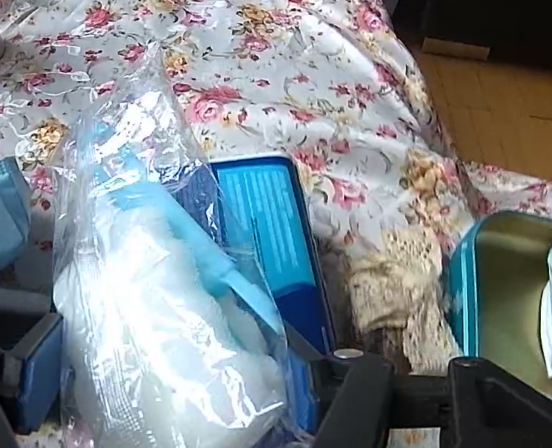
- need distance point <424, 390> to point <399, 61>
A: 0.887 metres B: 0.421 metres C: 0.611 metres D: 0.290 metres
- B
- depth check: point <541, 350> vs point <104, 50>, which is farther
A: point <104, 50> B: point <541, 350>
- A
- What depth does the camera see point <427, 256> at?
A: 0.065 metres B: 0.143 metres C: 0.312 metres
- C
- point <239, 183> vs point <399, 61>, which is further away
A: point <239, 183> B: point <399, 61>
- B
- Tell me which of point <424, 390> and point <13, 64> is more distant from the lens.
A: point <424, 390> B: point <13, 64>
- B
